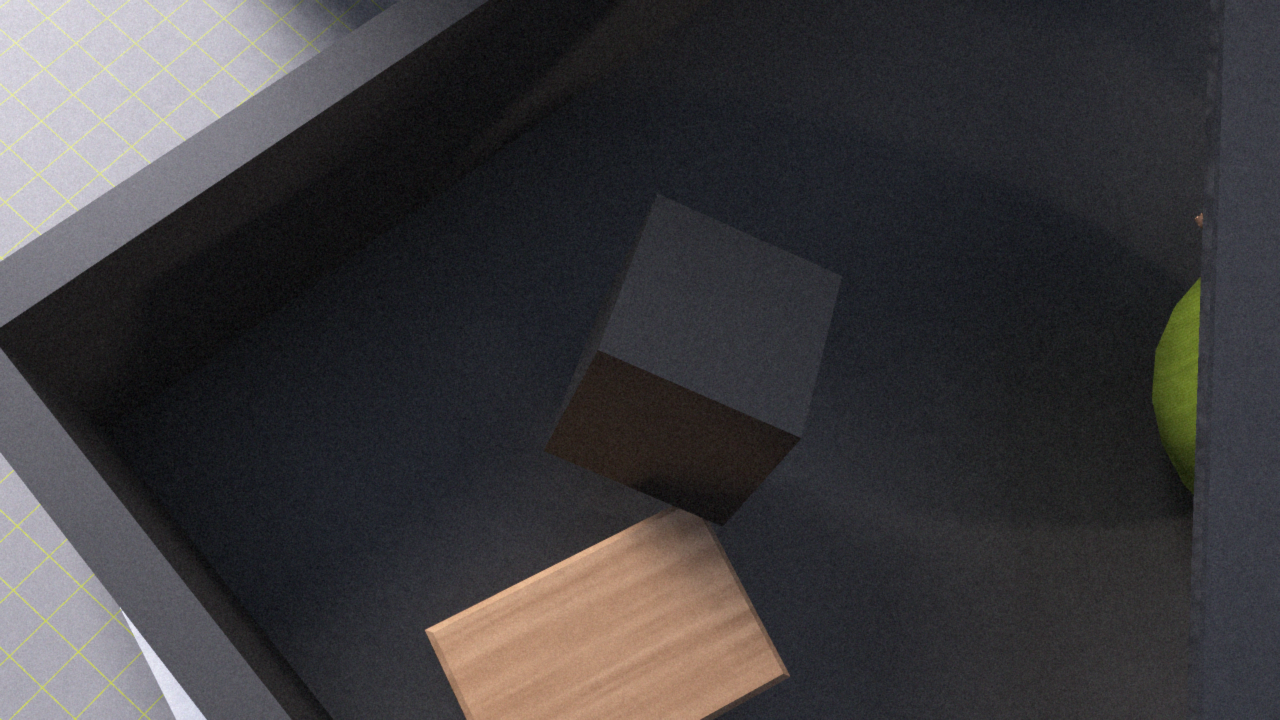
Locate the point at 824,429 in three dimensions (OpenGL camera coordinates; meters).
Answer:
(0.044, -0.016, -0.301)

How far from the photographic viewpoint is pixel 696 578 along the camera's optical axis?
24.6 cm

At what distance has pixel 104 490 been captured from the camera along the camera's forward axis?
0.206 m

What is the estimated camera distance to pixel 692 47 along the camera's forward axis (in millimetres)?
325

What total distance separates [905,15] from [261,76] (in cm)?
16.6

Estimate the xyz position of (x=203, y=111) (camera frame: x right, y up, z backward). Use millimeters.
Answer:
(-105, 60, -306)

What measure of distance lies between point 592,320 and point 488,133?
50 millimetres

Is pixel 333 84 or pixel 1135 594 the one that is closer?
pixel 333 84

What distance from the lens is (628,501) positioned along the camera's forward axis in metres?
0.290

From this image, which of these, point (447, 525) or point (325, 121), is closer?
point (325, 121)

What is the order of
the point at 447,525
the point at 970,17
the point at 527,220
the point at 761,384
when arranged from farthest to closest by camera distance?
the point at 970,17 > the point at 527,220 > the point at 447,525 > the point at 761,384

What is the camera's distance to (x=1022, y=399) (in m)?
0.309

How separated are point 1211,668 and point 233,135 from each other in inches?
7.68

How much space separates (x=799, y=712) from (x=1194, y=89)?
197 millimetres

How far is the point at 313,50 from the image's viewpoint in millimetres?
314

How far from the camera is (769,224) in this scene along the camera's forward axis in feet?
1.029

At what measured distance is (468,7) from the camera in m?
0.239
